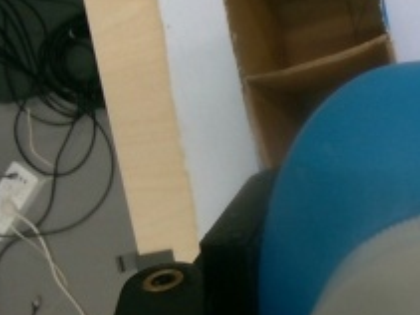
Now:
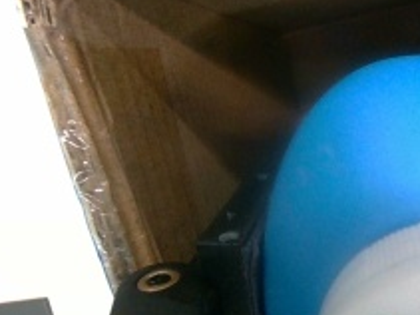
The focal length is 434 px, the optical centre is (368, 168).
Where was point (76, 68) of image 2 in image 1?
[249, 103]
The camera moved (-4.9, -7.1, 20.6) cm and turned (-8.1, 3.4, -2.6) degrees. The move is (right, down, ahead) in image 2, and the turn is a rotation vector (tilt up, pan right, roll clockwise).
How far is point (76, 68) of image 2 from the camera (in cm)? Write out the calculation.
Same point in image 1: (249, 103)
Lens distortion: small
With the camera's turn undone = (249, 103) rotated by (8.1, -3.4, 2.6) degrees = (221, 30)
Disparity in x = 221 - 76 = 145 px
Pixels from centre = 221 - 368 = -147 px
Depth = (focal length · move right - pixels from centre · move ahead) / disparity = (434 · (-4.9) - (-147) · 20.6) / 145 = (-2126.6 - (-3028.2)) / 145 = 901.6 / 145 = 6.2 cm
